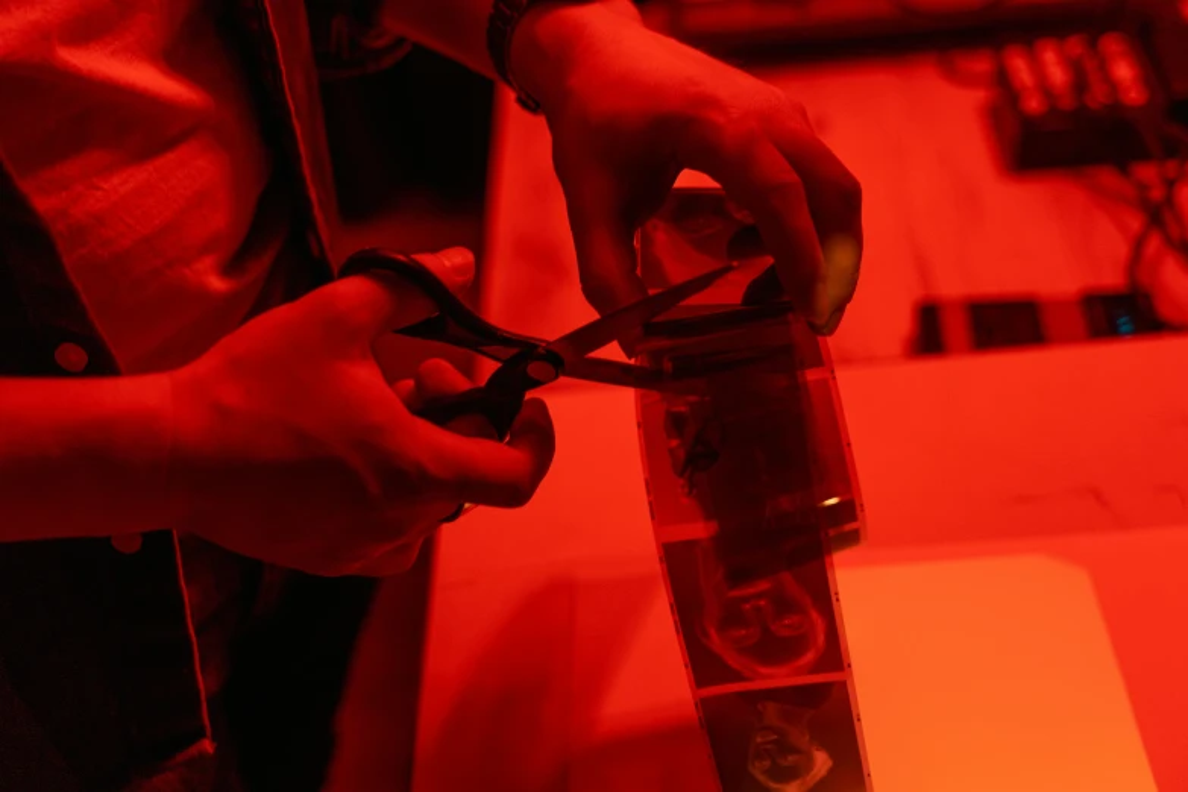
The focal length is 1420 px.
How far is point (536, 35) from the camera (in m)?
0.59
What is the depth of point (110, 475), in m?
0.43
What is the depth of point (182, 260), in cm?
53.8
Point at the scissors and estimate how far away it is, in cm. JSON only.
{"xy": [524, 349], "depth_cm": 50.2}
